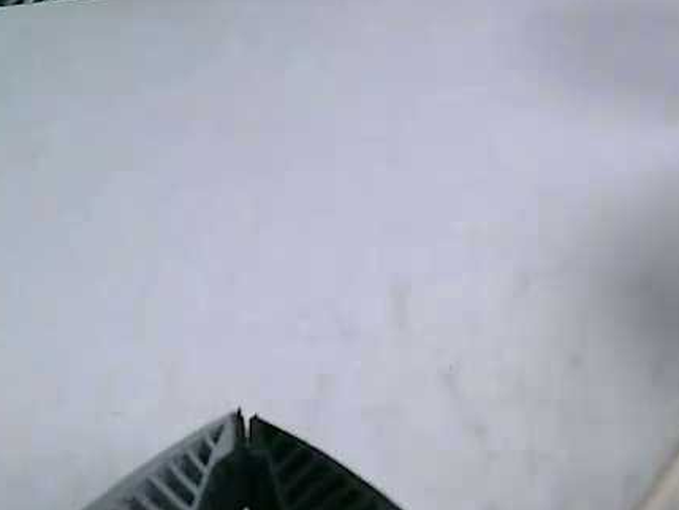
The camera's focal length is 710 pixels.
(1) Give me the depth of the spot at pixel (409, 127).
Solution: 13.4 in
(2) Estimate the distance from the camera to the spot at pixel (2, 141).
Solution: 15.9 in
(3) Give me the range from the camera to the spot at pixel (89, 281).
Solution: 12.4 in
(4) What's the 3D distance the spot at pixel (2, 141) to the spot at pixel (78, 98)?
Solution: 2.0 in
